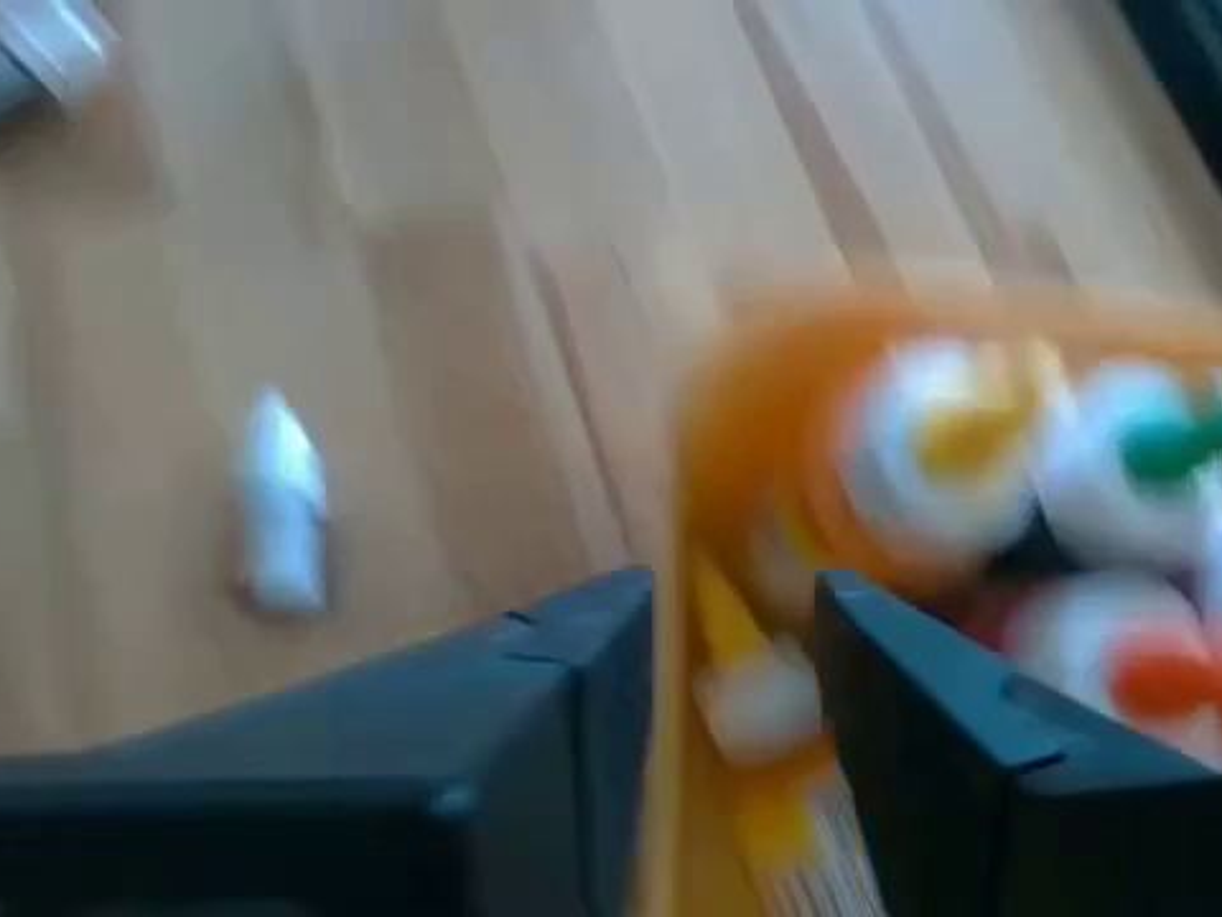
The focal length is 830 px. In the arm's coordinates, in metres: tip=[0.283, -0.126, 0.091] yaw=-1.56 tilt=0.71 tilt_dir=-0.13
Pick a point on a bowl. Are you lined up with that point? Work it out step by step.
Bowl: pixel (703, 406)
Going straight down, the gripper lands at: (661, 668)
Error right in the picture ~ -0.001 m
Error up in the picture ~ 0.042 m
Picture right, in the arm's axes = (cos(yaw), sin(yaw)) = (cos(-1.56), sin(-1.56)) = (0.011, -1.000)
Picture up, in the arm's axes = (-sin(yaw), cos(yaw)) = (1.000, 0.011)
Move = error right * picture right + error up * picture up = -0.001 * (0.011, -1.000) + 0.042 * (1.000, 0.011) = (0.042, 0.001) m
New position = tip + move = (0.283, -0.126) + (0.042, 0.001) = (0.325, -0.125) m
Distance to move = sqrt(0.042**2 + 0.001**2) = 0.042 m
Lined up (within 0.02 m)? 0.042 >= 0.02, so no
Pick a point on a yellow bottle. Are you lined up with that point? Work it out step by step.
Yellow bottle: pixel (734, 668)
Going straight down, the gripper lands at: (661, 668)
Error right in the picture ~ 0.011 m
Error up in the picture ~ -0.003 m
Picture right, in the arm's axes = (cos(yaw), sin(yaw)) = (cos(-1.56), sin(-1.56)) = (0.011, -1.000)
Picture up, in the arm's axes = (-sin(yaw), cos(yaw)) = (1.000, 0.011)
Move = error right * picture right + error up * picture up = 0.011 * (0.011, -1.000) + (-0.003) * (1.000, 0.011) = (-0.003, -0.011) m
New position = tip + move = (0.283, -0.126) + (-0.003, -0.011) = (0.280, -0.137) m
Distance to move = sqrt((-0.003)**2 + (-0.011)**2) = 0.011 m
Lined up (within 0.02 m)? 0.011 < 0.02, so yes
